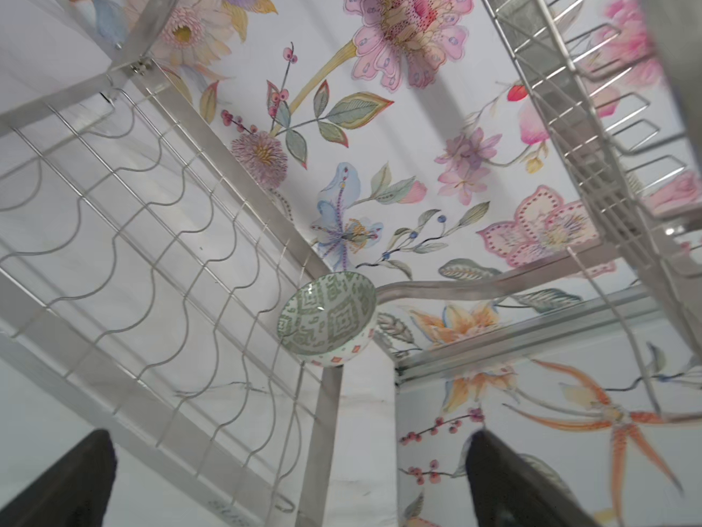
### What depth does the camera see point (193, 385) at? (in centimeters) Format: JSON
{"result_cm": 31.4}

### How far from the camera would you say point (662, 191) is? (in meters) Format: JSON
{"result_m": 0.521}

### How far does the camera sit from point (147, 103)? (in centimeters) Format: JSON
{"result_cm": 38.7}

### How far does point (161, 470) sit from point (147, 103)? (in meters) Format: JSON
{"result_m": 0.361}

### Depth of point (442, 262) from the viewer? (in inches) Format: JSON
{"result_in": 24.5}

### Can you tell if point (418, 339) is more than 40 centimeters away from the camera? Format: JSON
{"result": true}

